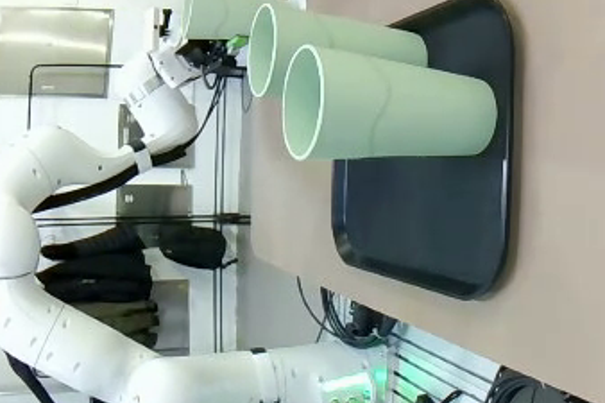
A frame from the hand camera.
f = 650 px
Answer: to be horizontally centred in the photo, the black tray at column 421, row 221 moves left.
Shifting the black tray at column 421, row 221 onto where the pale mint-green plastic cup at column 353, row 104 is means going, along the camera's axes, 0.064m left, 0.070m up and 0.185m back.
